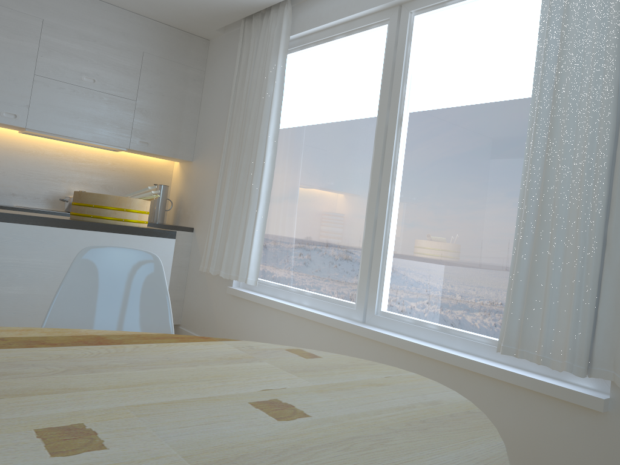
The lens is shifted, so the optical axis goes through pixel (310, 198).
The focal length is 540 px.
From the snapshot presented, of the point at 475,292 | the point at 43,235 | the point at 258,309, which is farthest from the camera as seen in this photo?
the point at 258,309

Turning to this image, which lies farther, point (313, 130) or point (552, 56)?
point (313, 130)

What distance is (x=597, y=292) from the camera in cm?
206

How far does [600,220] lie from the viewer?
2.03 meters

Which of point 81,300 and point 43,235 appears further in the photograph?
point 43,235

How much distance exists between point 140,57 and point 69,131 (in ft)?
2.91

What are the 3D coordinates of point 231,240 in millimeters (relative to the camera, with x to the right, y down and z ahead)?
(-585, 309, 4001)

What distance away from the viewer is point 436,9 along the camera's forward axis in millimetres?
3050

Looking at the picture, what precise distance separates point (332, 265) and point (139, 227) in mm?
1319

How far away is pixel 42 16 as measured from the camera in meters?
4.11

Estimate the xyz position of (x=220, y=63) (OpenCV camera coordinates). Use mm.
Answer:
(-797, -1203, 4783)

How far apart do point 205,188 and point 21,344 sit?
3.64 meters

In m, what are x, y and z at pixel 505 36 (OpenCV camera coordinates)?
(0.98, -0.82, 2.69)

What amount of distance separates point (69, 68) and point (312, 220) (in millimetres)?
2325

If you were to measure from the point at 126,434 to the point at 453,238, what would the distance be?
7.49 feet

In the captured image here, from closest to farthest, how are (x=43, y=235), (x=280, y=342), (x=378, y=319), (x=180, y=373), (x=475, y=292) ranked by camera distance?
(x=180, y=373) → (x=43, y=235) → (x=475, y=292) → (x=378, y=319) → (x=280, y=342)

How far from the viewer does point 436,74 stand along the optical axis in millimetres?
2997

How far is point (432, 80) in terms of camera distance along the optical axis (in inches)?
119

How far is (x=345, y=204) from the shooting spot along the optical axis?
11.2 feet

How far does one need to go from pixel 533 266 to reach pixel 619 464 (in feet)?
2.52

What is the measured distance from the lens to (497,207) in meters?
2.59

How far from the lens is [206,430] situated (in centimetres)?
75

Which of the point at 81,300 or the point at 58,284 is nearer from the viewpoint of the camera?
the point at 81,300
